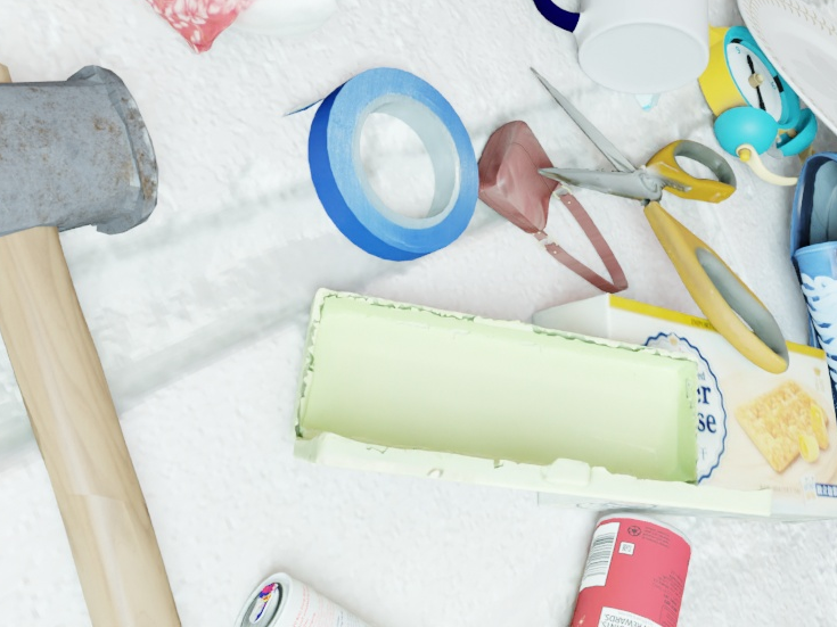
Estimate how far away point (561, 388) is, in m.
0.412
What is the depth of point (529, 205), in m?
0.564
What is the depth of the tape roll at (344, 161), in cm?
50.8
